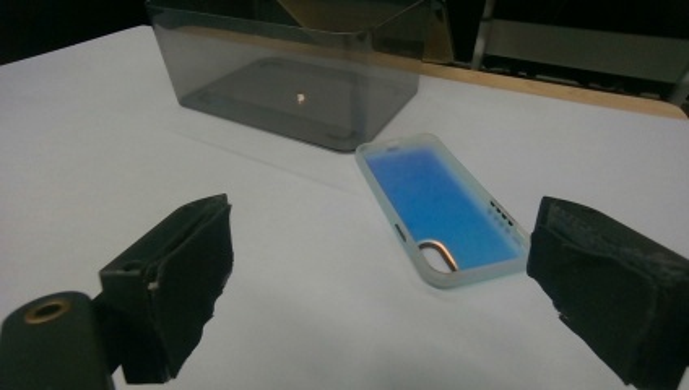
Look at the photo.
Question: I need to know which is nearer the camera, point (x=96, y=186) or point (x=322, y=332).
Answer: point (x=322, y=332)

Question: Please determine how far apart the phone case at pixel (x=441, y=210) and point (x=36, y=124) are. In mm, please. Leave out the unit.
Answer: 398

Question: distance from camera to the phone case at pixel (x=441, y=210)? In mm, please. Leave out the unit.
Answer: 247

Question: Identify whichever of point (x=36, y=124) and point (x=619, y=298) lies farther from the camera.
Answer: point (x=36, y=124)

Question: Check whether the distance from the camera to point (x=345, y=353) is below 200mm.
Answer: Yep

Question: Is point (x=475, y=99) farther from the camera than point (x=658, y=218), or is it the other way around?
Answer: point (x=475, y=99)

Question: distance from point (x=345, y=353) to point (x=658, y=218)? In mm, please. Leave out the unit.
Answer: 233

